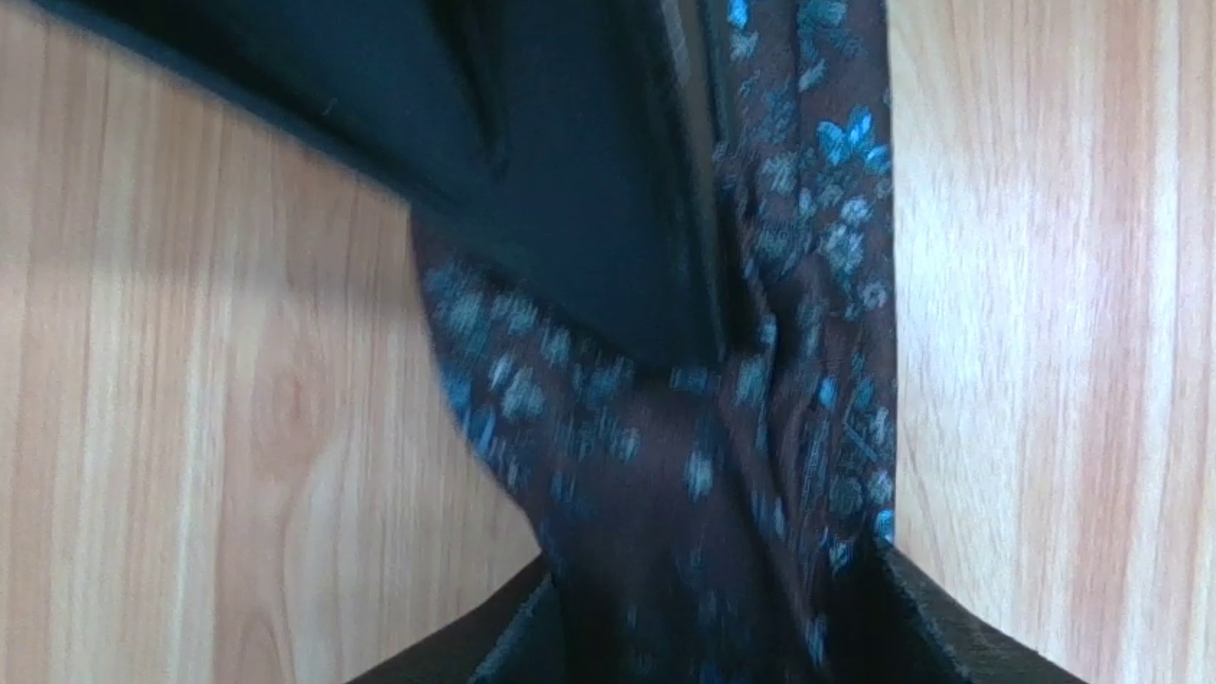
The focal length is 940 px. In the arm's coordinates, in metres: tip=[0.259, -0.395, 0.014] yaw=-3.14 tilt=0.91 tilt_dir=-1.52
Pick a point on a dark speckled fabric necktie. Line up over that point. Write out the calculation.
Dark speckled fabric necktie: at (695, 479)
Going straight down, the gripper lands at: (726, 567)
Error right in the picture: about -0.003 m
Error up in the picture: about 0.013 m
Picture right, in the arm's axes = (cos(yaw), sin(yaw)) = (cos(-3.14), sin(-3.14)) = (-1.000, -0.002)
Picture up, in the arm's axes = (-sin(yaw), cos(yaw)) = (0.002, -1.000)
Move = error right * picture right + error up * picture up = -0.003 * (-1.000, -0.002) + 0.013 * (0.002, -1.000) = (0.003, -0.013) m
Goal = tip + move = (0.259, -0.395) + (0.003, -0.013) = (0.262, -0.408) m
Length of the move = sqrt(0.003^2 + (-0.013)^2) = 0.013 m
Lined up to begin with (within 0.02 m)? 0.013 < 0.02, so yes
